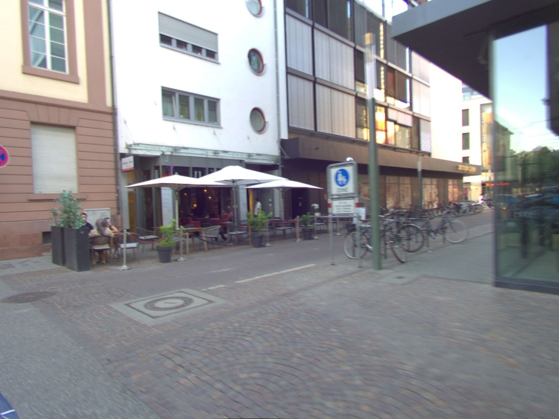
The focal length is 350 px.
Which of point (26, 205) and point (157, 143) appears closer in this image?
point (26, 205)

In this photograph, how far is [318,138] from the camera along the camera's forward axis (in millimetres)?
21153

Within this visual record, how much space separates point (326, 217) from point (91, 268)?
1172 centimetres

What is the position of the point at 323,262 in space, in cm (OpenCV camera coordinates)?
(106, 123, 846)

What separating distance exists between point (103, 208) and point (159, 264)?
422 cm

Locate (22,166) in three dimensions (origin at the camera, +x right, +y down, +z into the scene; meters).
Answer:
(-7.75, -1.27, 10.01)

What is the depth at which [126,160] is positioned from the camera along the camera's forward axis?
11.7m

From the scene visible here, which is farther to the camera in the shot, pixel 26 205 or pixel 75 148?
pixel 75 148

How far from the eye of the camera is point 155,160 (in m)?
13.5

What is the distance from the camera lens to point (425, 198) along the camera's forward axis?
106 ft

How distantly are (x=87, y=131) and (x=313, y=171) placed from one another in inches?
480

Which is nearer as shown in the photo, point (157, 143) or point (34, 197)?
point (34, 197)

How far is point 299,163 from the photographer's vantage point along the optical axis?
19.5 meters

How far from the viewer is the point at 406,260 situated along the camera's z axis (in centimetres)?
763

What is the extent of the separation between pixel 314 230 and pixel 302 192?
6559 millimetres

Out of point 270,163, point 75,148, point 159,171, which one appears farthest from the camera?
point 270,163

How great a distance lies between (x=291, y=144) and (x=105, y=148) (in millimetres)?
9055

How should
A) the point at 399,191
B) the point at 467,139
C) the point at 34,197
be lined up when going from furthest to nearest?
the point at 467,139
the point at 399,191
the point at 34,197

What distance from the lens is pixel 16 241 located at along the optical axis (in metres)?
9.84

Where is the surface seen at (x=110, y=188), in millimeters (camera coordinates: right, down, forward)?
(-5958, -735, 11944)

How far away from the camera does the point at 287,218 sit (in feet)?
52.6

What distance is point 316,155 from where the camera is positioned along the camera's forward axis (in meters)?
18.6

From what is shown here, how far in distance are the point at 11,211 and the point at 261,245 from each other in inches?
300
